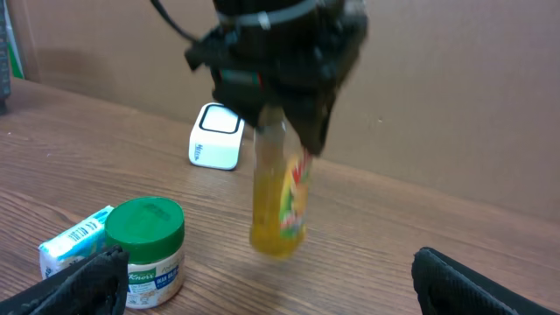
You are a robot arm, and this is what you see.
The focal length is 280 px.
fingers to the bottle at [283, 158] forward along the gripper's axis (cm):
12.1
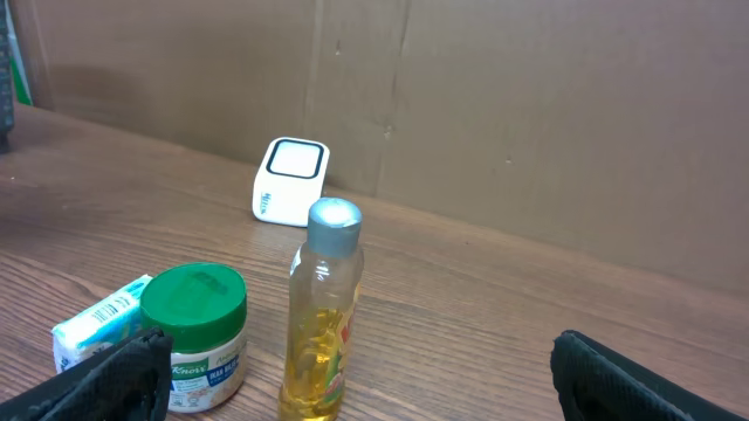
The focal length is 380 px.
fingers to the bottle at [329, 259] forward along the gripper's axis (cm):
11.3
